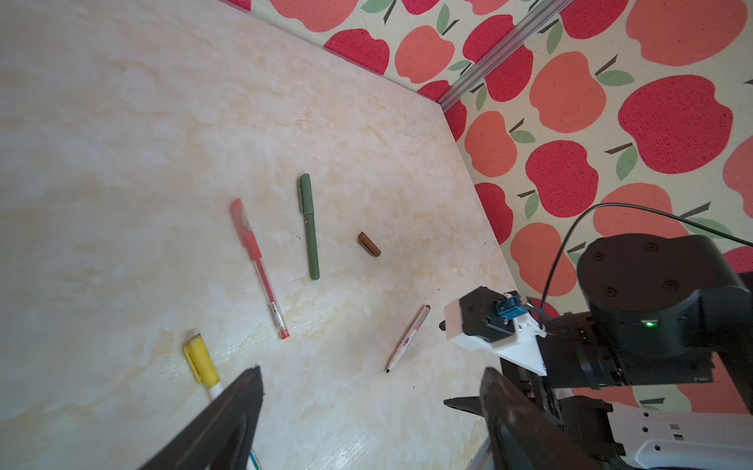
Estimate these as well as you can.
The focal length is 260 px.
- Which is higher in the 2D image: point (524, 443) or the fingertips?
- The fingertips
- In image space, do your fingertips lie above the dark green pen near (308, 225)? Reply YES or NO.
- NO
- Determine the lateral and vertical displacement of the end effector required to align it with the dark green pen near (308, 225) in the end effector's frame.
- Left 82 millimeters, down 61 millimeters
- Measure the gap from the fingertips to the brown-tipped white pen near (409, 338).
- 302 millimeters
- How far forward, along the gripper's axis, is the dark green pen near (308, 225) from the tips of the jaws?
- 243 millimeters
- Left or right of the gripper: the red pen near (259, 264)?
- Left
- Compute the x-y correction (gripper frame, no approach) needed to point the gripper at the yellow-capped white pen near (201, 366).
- Left 142 millimeters, down 107 millimeters
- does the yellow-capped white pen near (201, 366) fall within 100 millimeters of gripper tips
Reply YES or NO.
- NO
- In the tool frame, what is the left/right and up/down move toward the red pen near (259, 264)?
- Left 121 millimeters, down 71 millimeters
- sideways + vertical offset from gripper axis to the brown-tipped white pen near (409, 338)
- Right 54 millimeters, down 212 millimeters
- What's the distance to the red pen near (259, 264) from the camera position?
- 283 millimeters
